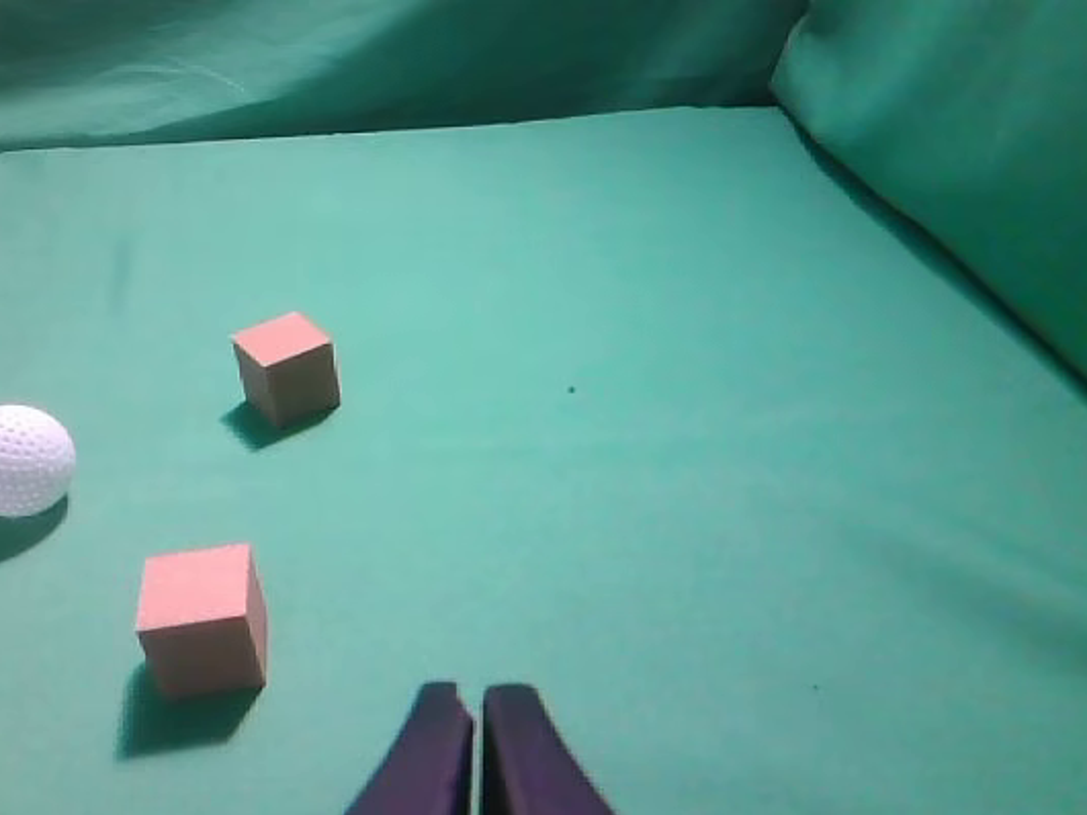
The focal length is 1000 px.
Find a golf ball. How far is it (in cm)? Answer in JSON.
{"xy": [15, 457], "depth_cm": 35.1}
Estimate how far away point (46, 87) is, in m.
0.693
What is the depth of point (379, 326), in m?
0.472
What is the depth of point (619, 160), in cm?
61.9
